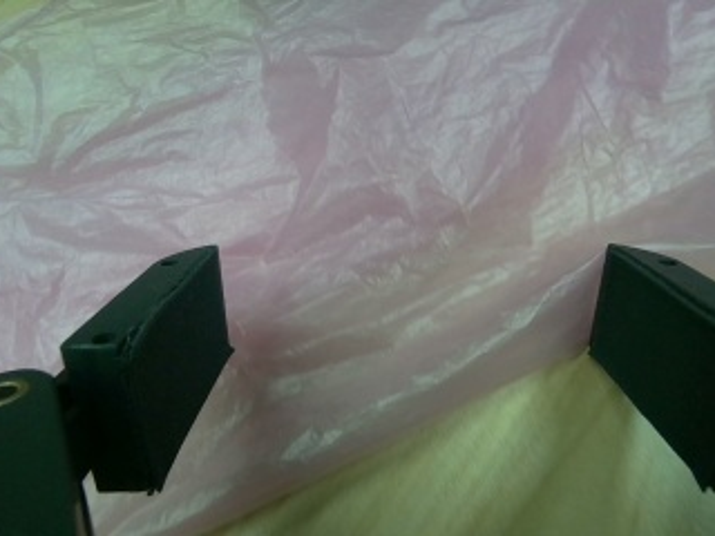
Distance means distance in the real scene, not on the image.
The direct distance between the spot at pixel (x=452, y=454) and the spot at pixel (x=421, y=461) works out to 0.7cm.
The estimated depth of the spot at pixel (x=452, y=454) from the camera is 10.2cm.
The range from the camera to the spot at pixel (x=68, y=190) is 14.1cm.
